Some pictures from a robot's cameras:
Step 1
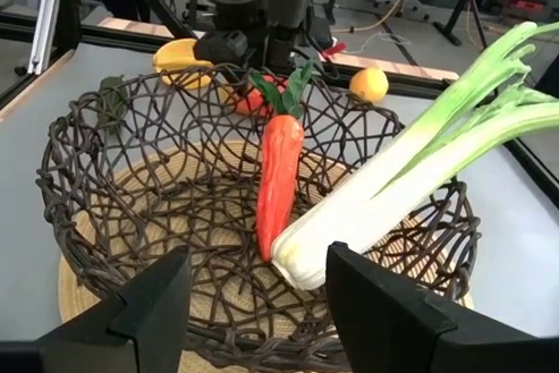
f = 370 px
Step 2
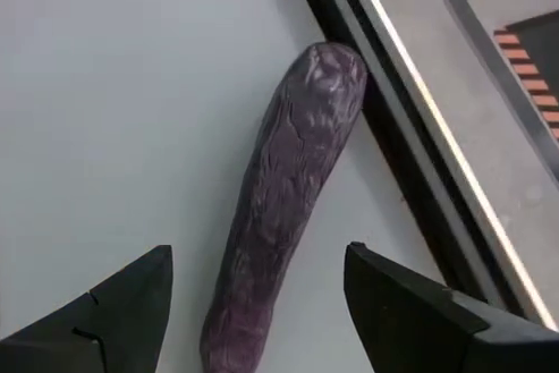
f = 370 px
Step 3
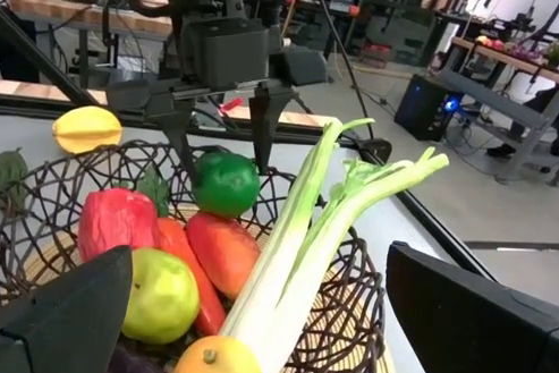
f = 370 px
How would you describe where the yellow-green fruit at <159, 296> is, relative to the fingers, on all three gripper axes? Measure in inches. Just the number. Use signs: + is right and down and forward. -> [-2.5, +4.1, +5.2]
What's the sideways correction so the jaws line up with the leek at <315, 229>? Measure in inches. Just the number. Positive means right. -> +2.5
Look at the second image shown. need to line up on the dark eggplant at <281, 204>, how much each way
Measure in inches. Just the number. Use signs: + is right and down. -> [+0.3, -0.2]
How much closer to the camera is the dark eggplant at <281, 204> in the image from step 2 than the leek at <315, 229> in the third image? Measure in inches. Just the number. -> 7.1
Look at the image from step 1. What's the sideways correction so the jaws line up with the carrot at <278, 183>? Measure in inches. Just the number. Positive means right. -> +1.1
